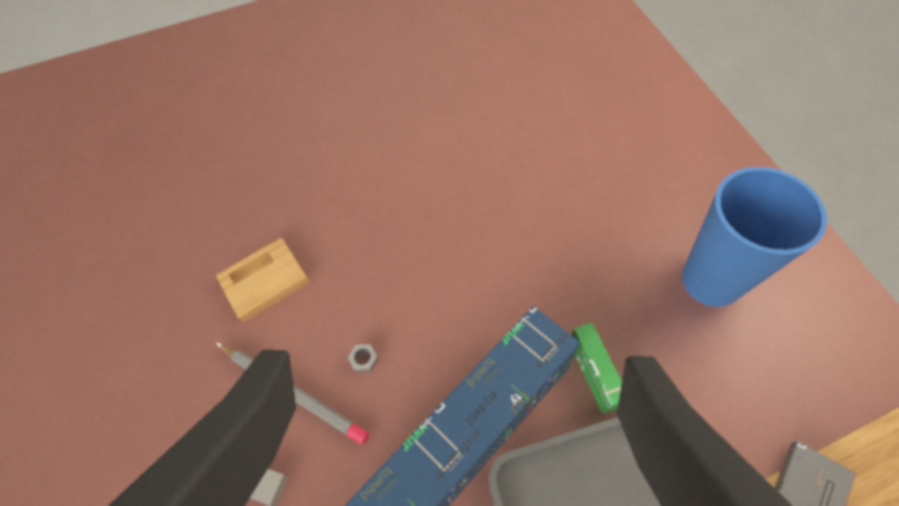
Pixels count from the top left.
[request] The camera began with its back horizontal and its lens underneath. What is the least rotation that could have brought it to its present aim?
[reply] 29 deg.
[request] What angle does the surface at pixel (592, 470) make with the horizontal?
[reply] 0 deg.
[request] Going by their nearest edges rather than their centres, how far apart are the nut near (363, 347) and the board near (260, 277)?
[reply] 0.075 m.
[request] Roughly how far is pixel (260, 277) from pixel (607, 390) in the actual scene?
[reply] 0.283 m.
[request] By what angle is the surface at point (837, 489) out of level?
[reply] 0 deg.
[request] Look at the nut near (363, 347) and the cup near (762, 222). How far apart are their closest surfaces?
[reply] 0.244 m.
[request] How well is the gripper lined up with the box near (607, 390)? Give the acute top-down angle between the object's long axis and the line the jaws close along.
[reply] 70 deg.
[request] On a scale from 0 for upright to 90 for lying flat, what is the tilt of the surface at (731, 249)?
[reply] 6 deg.
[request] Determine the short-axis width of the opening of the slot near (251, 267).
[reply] 0.013 m.
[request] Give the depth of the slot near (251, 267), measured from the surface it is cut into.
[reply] 0.008 m.
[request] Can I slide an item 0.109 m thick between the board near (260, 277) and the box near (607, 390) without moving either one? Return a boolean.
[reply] True
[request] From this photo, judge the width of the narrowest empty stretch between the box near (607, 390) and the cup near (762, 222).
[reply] 0.087 m.
